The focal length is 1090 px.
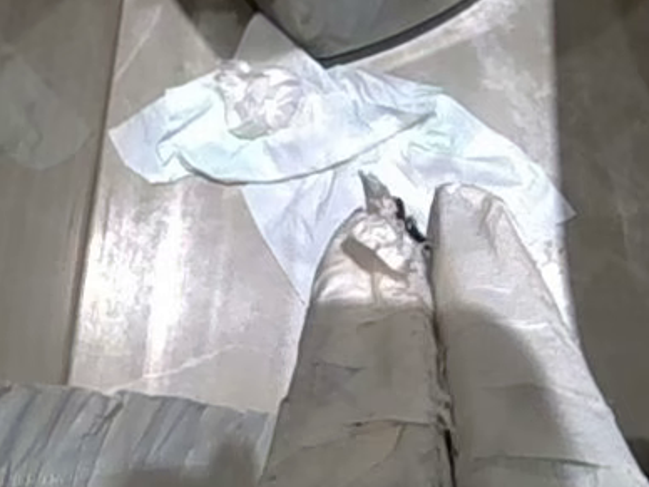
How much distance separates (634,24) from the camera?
2.224 ft

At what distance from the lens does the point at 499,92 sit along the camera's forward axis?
66.4 centimetres

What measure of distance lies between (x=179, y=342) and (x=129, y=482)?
1.062ft

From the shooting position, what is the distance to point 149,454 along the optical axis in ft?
1.124

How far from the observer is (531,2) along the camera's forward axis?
68.2 cm

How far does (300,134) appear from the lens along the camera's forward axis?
0.660 m

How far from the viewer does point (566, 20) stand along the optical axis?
0.678 metres

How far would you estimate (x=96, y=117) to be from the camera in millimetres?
653

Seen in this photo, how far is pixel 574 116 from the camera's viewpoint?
0.660 metres

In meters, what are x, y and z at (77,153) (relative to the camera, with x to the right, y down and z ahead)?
(-0.143, -0.051, 0.629)

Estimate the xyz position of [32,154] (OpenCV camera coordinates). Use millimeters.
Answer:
(-147, -44, 547)

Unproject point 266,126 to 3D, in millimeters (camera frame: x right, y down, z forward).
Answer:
(-35, -70, 662)

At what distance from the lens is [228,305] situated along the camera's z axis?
65.4 cm
